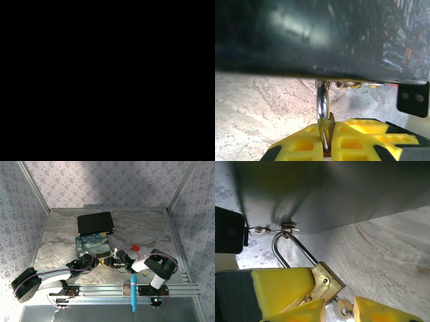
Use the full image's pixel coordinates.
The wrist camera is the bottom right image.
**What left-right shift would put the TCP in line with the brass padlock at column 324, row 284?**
left 1.0 centimetres

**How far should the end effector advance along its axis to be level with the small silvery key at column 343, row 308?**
0.6 centimetres

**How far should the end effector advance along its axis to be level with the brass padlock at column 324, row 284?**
1.3 centimetres

